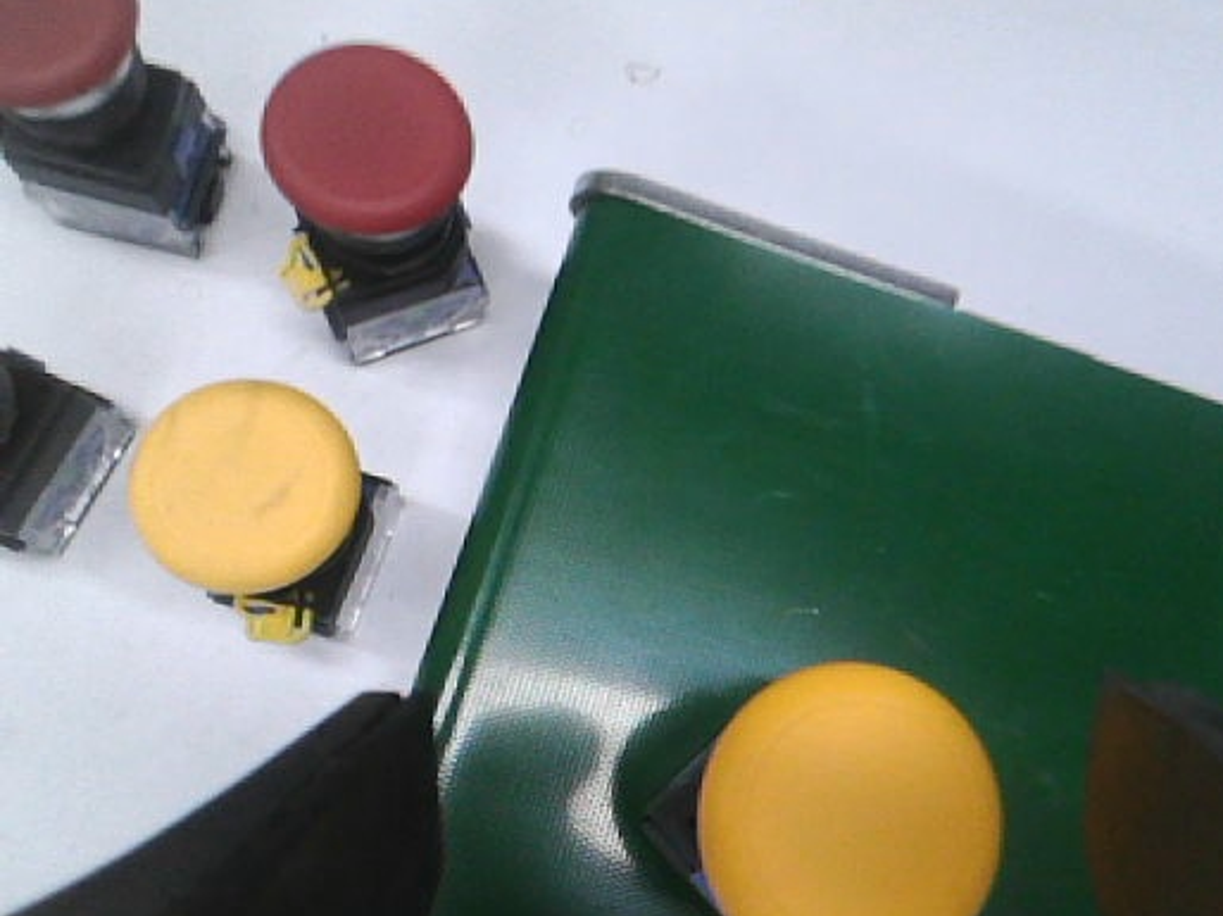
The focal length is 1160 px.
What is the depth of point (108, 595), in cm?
26.6
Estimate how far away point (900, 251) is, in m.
0.322
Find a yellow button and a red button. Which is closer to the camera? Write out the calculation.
Yellow button: pixel (848, 800), depth ≈ 15.2 cm
Red button: pixel (367, 129), depth ≈ 22.1 cm
Comparison: 15.2 < 22.1
Answer: yellow button
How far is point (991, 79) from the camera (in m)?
0.338
